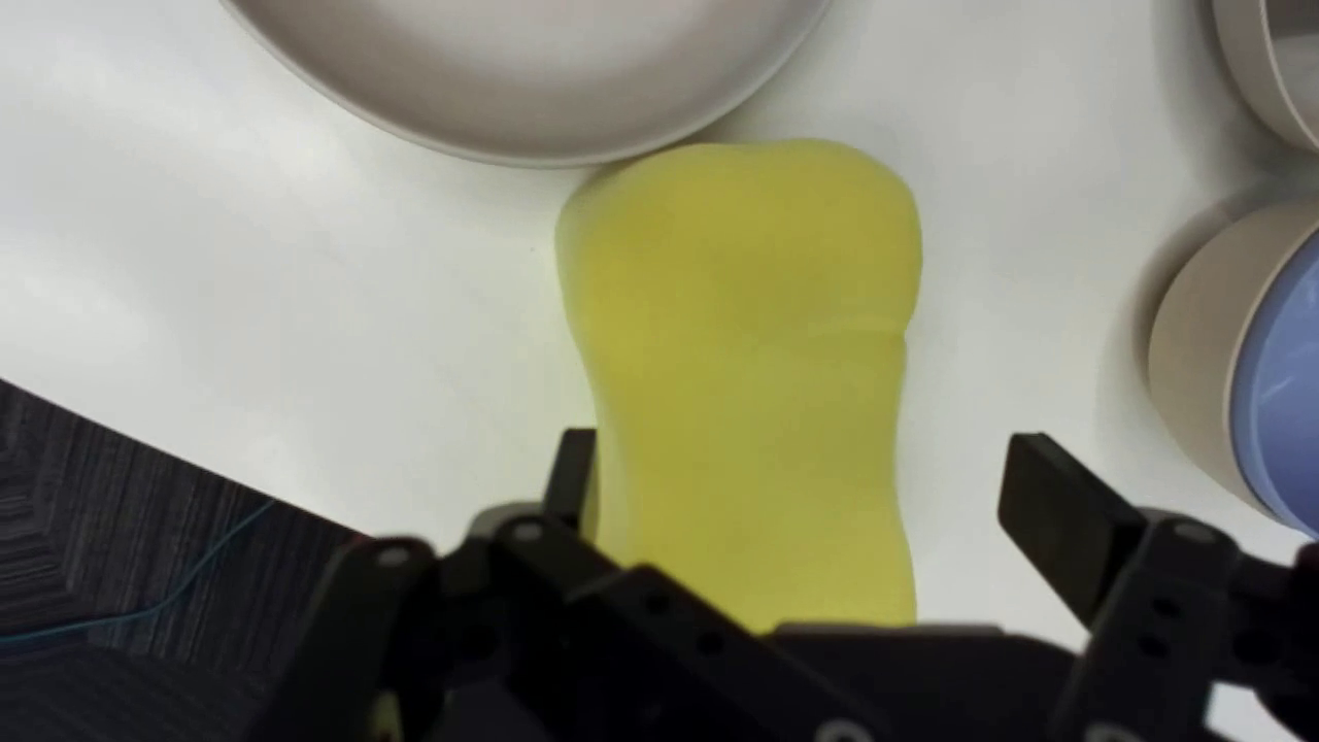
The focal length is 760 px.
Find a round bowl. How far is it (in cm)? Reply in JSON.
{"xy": [1229, 321], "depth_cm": 30.2}
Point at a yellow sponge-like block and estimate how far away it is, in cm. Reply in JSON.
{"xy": [739, 245], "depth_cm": 23.8}
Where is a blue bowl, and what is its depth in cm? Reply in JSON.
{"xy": [1275, 379], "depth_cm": 29.8}
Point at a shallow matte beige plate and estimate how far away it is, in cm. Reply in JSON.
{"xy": [547, 83], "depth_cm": 26.7}
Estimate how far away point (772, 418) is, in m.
0.255
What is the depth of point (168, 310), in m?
0.273
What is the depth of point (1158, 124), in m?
0.343
